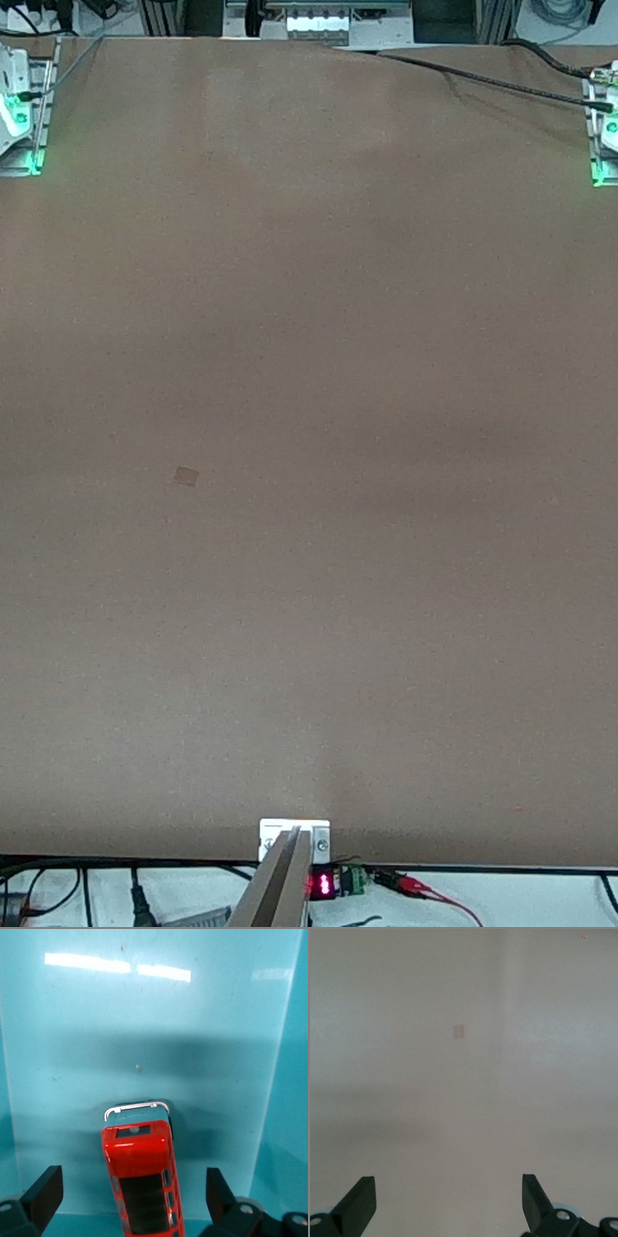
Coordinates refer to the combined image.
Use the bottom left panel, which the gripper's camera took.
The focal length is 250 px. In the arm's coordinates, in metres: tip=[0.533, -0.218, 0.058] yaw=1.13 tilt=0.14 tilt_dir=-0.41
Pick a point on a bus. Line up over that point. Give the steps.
Bus: at (142, 1180)
Where the gripper would land: (136, 1174)
Gap right in the picture ≈ 0.004 m
Gap up in the picture ≈ -0.003 m
Picture right, in the arm's axes = (cos(yaw), sin(yaw)) = (cos(1.13), sin(1.13)) = (0.427, 0.904)
Picture up, in the arm's axes = (-sin(yaw), cos(yaw)) = (-0.904, 0.427)
Move = gap right × picture right + gap up × picture up = 0.004 × (0.427, 0.904) + (-0.003) × (-0.904, 0.427) = (0.004, 0.002) m
Goal = tip + move = (0.533, -0.218) + (0.004, 0.002) = (0.537, -0.216) m
Distance to move = √(0.004² + 0.002²) = 0.004 m
Lined up already (within 0.02 m)? 0.004 < 0.02, so yes
